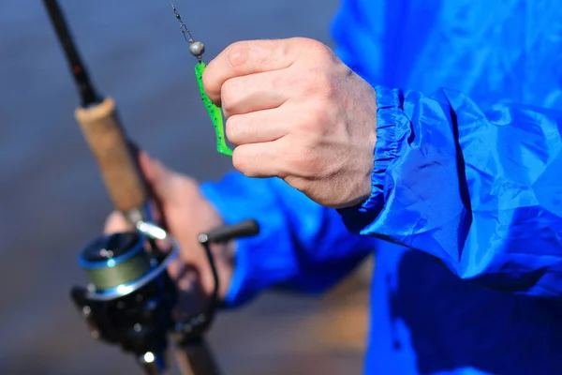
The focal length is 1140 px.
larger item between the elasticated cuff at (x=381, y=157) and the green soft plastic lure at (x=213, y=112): the elasticated cuff
